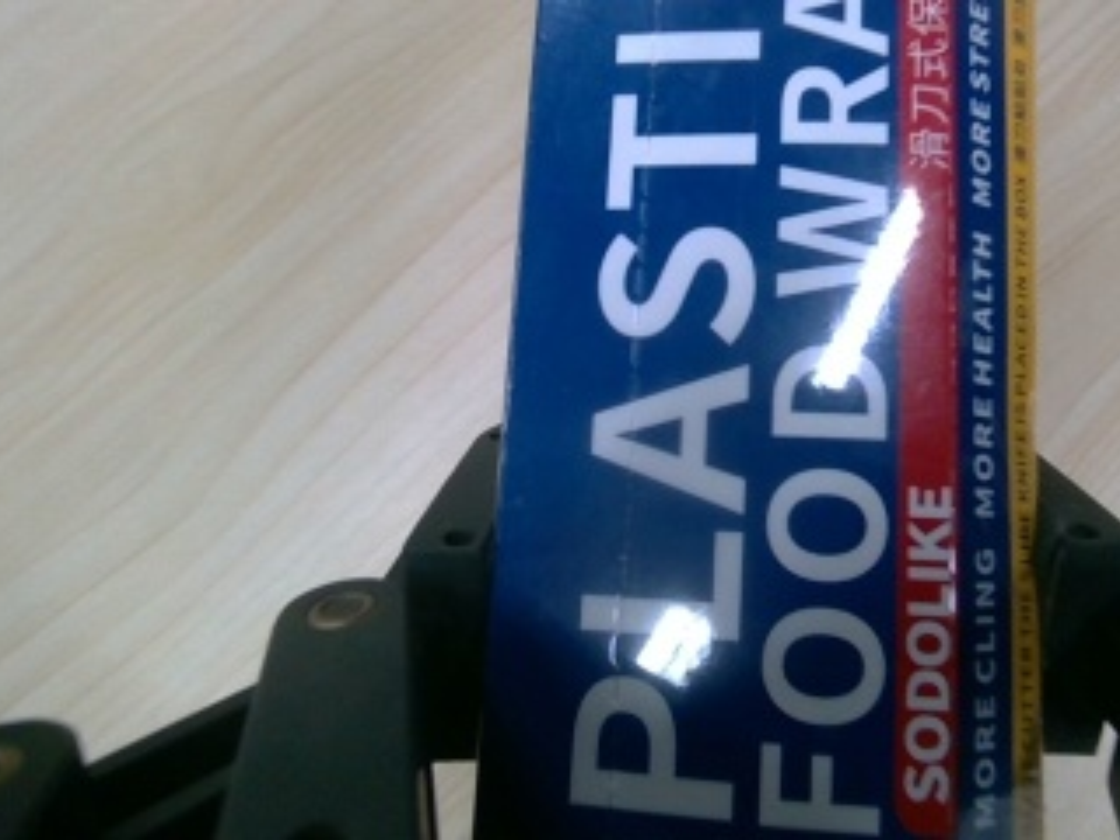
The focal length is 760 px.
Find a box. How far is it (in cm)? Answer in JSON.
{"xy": [761, 677], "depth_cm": 6.6}
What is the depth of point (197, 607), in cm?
17.4
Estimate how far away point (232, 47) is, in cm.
18.2
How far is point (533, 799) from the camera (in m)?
0.068
